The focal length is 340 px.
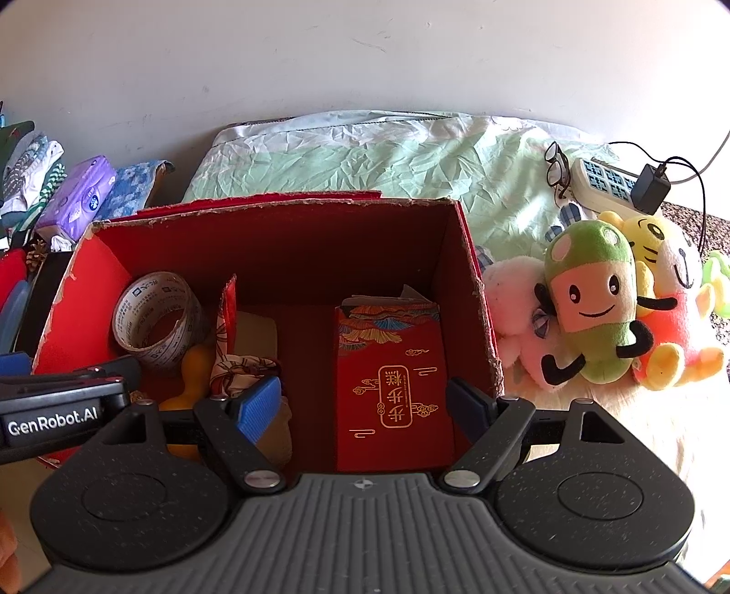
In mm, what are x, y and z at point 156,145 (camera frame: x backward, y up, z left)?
(-540, 301, 419)

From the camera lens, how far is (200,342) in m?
0.270

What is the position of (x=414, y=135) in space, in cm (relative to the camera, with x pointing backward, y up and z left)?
(-47.9, 24.8, -7.6)

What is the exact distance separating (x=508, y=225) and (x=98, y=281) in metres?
0.431

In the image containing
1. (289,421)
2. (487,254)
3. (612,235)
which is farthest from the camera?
(487,254)

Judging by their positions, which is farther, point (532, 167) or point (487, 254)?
point (532, 167)

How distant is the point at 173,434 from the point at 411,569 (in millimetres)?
72

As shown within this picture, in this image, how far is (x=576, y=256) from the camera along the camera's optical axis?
0.212 m

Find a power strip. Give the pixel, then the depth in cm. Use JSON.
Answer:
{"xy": [607, 183], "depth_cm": 39.6}

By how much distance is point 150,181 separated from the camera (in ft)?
1.491

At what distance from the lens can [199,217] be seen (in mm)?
215

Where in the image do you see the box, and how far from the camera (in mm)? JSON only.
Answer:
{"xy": [479, 311], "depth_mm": 170}

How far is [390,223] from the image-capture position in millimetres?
230

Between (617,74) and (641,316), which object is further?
(617,74)

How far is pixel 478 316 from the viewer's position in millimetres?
172

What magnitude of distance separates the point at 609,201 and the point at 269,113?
565 millimetres

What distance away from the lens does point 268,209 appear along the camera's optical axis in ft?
0.706

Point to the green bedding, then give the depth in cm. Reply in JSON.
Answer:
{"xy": [365, 156], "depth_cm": 45.0}

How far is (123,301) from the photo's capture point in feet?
0.825

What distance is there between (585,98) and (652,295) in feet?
1.595

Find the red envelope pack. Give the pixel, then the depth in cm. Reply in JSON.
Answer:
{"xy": [393, 379], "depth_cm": 23.7}
